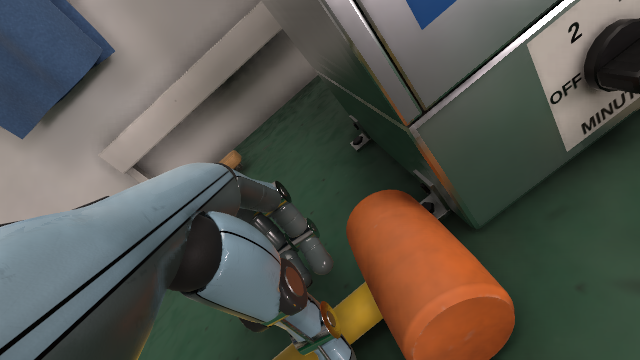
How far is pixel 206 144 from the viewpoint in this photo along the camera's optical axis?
2.412ft

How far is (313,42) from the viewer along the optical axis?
231mm

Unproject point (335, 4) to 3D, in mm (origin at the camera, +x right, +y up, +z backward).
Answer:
(6, 73, -136)

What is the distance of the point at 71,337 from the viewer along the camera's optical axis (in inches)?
2.05

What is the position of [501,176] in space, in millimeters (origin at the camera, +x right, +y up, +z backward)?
(109, 2, -196)

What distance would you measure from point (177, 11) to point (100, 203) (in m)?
0.656

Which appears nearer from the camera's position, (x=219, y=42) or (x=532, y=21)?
(x=532, y=21)

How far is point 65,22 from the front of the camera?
51.5 cm

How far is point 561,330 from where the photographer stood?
5.98 inches

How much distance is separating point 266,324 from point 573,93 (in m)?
0.200

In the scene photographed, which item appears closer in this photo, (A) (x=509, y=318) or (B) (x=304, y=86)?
(A) (x=509, y=318)

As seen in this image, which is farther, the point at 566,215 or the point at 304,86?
the point at 304,86

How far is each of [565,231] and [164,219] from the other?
0.654 ft

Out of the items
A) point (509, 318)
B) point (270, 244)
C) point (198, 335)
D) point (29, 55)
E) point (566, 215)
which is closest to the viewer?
point (270, 244)

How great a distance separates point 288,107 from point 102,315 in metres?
0.659

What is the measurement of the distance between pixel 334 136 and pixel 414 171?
22.0 centimetres

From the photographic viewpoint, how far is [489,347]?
154mm

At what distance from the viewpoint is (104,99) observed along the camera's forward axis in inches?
25.68

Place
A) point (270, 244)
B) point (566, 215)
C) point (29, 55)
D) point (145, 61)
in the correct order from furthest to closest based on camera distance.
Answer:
point (145, 61) → point (29, 55) → point (566, 215) → point (270, 244)

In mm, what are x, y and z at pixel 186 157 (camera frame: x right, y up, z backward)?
(-300, 51, -738)

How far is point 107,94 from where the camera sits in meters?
0.650

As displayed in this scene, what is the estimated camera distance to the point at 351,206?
1.045 ft
